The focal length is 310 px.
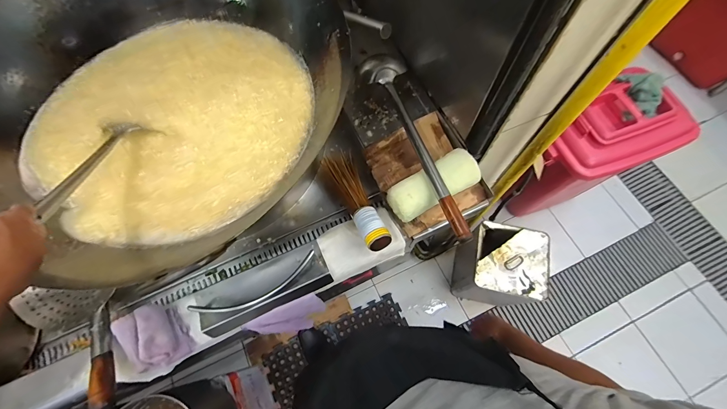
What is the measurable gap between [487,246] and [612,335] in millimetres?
739

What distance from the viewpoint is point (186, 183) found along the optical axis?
1.846 ft

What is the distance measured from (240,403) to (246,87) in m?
0.918

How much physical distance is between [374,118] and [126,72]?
52.3 cm

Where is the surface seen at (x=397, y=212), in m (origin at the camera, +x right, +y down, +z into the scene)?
(0.067, 0.015, 0.616)

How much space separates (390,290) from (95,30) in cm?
123.3

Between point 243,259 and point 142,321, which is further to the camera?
point 243,259

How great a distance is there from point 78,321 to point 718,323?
6.991ft

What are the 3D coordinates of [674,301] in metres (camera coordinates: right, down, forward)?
(1.306, 0.407, 1.307)

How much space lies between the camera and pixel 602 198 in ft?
4.765

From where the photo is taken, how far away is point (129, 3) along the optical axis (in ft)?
2.227

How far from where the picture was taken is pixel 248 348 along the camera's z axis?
1299 mm

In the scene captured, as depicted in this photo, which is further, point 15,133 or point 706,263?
point 706,263

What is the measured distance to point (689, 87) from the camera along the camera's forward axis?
5.235 feet

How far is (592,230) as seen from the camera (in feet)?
4.656

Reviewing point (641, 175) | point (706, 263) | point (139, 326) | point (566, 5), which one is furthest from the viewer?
point (641, 175)

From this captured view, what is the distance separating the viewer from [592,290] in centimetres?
135.5

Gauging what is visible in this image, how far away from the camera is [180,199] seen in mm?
546

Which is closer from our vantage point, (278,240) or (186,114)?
(186,114)

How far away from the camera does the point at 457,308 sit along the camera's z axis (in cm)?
133.5

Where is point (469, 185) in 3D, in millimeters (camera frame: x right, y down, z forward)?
(211, -37, 619)

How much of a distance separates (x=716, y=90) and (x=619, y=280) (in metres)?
1.151

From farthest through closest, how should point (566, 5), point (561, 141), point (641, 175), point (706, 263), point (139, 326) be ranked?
1. point (641, 175)
2. point (706, 263)
3. point (561, 141)
4. point (139, 326)
5. point (566, 5)
